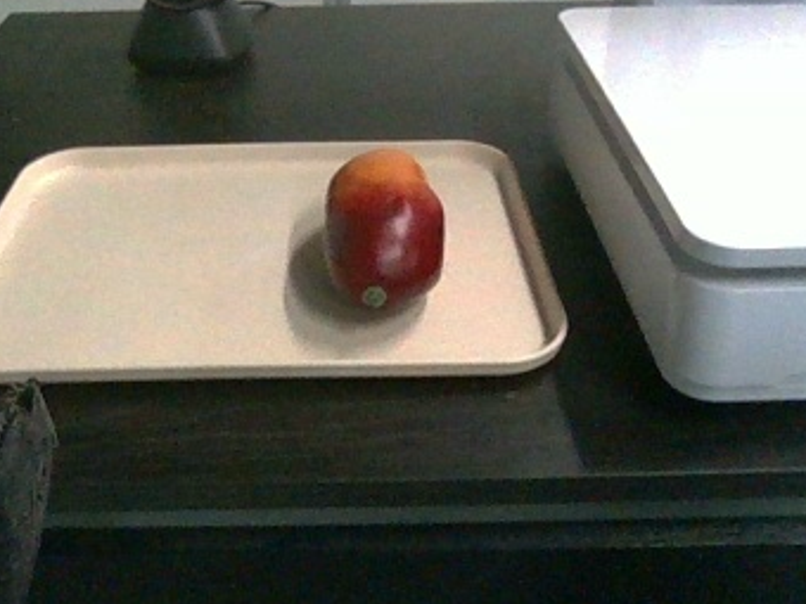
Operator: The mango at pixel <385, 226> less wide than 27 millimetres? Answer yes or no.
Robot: no
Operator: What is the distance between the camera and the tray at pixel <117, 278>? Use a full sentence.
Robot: The tray at pixel <117, 278> appears at a camera distance of 504 millimetres.
